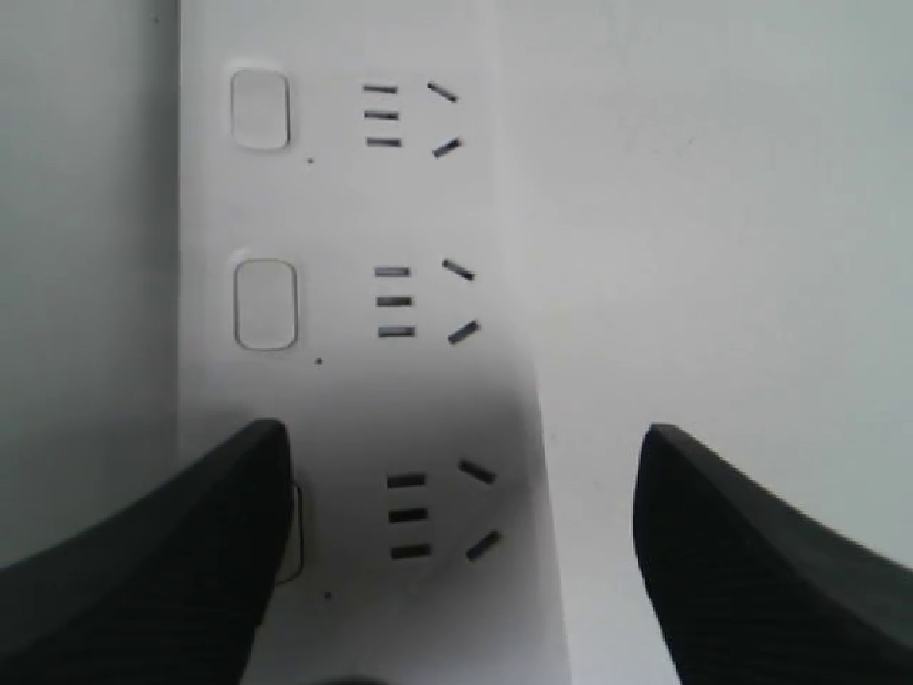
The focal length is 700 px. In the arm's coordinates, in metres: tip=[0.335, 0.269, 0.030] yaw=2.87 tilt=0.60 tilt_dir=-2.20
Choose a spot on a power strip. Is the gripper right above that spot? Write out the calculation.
Power strip: at (347, 307)
Spot straight below the gripper: (445, 504)
Error right in the picture ≈ -0.020 m
Error up in the picture ≈ 0.037 m
Picture right, in the arm's axes = (cos(yaw), sin(yaw)) = (cos(2.87), sin(2.87)) = (-0.963, 0.268)
Picture up, in the arm's axes = (-sin(yaw), cos(yaw)) = (-0.268, -0.963)
Move = error right × picture right + error up × picture up = -0.020 × (-0.963, 0.268) + 0.037 × (-0.268, -0.963) = (0.009, -0.041) m
New position = tip + move = (0.335, 0.269) + (0.009, -0.041) = (0.344, 0.228) m
Length of the move = √(0.009² + (-0.041)²) = 0.042 m
Lined up (within 0.02 m)? 0.042 ≥ 0.02, so no
